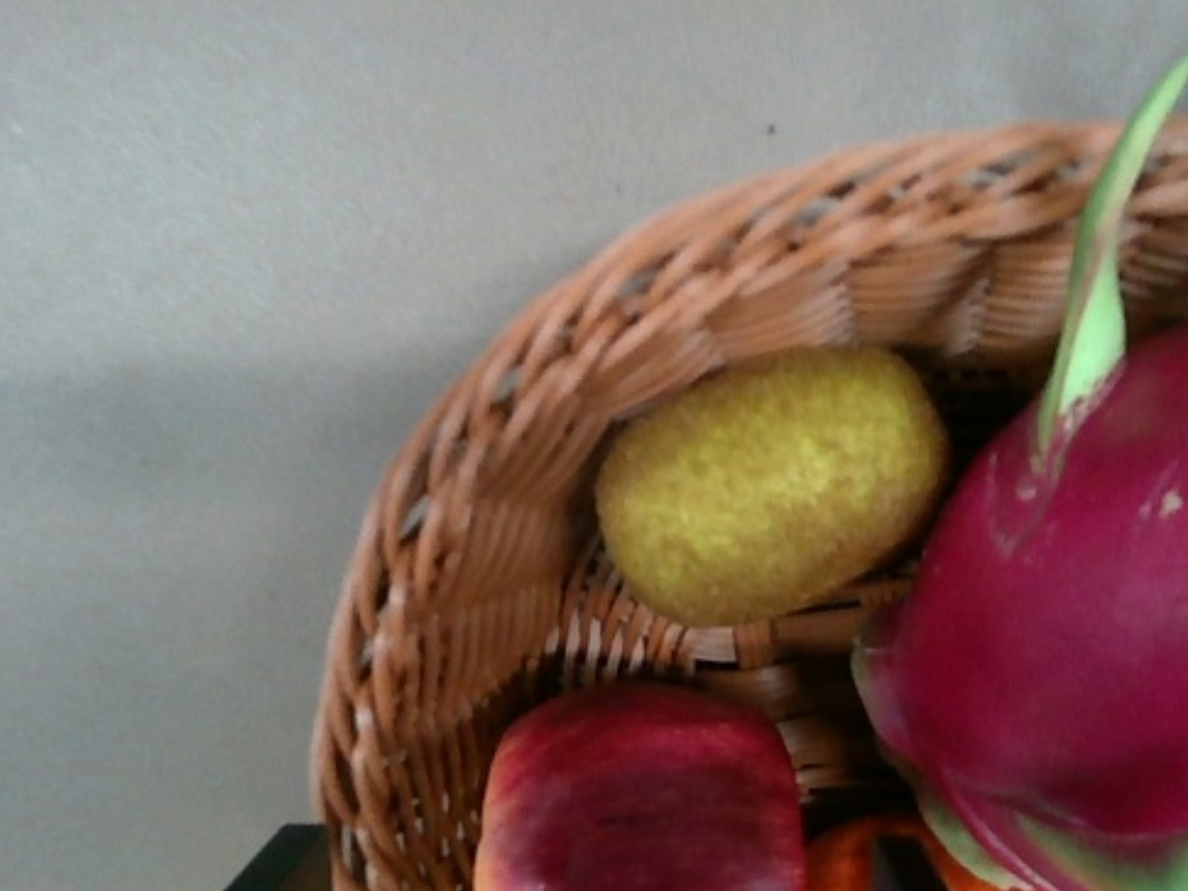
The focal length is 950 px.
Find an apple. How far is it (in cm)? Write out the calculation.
Position in the image: (638, 857)
Edges: (476, 860), (804, 860)
Apparent size = 804 - 476 = 328 px
Real size ≈ 6.2 cm
Depth = focal length * real size / apparent size = 950 * 6.2 / 328 = 18.0 cm
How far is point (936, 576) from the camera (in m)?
0.165
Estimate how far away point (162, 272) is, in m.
0.225
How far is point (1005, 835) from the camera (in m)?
0.157
